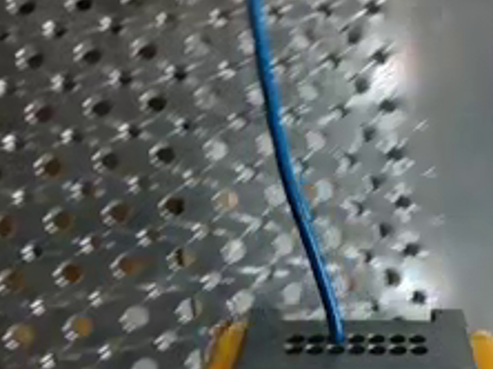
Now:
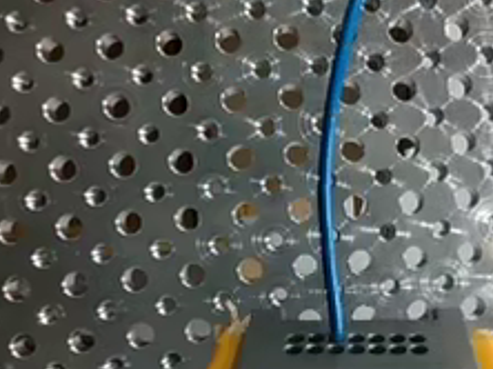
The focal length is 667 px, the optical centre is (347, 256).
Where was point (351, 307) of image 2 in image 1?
out of view
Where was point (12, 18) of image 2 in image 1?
out of view
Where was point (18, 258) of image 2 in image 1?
out of view
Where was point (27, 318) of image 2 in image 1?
out of view
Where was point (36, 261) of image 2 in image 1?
out of view
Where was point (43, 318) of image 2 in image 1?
out of view
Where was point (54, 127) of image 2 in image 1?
out of view
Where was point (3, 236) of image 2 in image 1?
out of view
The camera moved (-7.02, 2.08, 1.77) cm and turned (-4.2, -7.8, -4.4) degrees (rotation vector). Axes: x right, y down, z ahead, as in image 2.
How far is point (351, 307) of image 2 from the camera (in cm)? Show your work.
Same point in image 1: out of view, so can't triangulate
Estimated depth ≈ 24.2 cm
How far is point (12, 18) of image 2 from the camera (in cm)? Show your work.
Same point in image 1: out of view, so can't triangulate
Estimated depth ≈ 22.6 cm
